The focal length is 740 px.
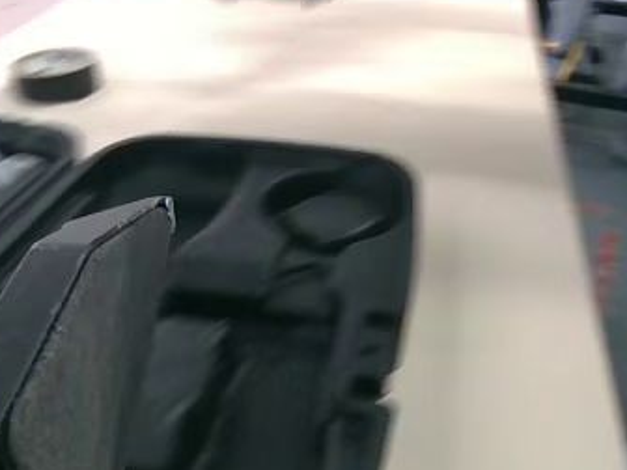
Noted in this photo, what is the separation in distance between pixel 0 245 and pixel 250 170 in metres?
0.100

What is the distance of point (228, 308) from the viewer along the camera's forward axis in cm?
25.1

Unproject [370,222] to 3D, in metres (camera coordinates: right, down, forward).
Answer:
(0.022, -0.005, 0.283)

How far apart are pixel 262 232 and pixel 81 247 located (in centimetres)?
19.0

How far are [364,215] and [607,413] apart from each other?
11.5cm

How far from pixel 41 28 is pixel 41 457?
0.556m

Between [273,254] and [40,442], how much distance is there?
0.192m

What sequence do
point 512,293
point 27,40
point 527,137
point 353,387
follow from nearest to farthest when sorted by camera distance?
1. point 353,387
2. point 512,293
3. point 527,137
4. point 27,40

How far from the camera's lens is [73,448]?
0.235ft

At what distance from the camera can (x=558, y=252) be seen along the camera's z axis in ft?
0.947

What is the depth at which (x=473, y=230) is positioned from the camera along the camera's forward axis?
30.3 centimetres

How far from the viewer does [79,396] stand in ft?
0.240

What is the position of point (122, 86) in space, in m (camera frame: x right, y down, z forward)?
(-0.117, -0.091, 0.452)

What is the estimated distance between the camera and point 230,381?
0.224m

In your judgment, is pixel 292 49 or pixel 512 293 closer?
pixel 512 293

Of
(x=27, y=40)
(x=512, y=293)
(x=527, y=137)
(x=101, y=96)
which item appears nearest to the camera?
(x=512, y=293)

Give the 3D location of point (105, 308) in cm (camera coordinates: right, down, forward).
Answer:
(-2.2, 0.8, 8.0)

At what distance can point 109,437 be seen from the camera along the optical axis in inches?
3.18

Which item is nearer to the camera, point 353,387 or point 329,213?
point 353,387

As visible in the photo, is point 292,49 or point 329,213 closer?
point 329,213

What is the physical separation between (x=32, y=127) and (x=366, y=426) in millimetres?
230

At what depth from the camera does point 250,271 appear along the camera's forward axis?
0.826 feet

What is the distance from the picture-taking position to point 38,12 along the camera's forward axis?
595 mm
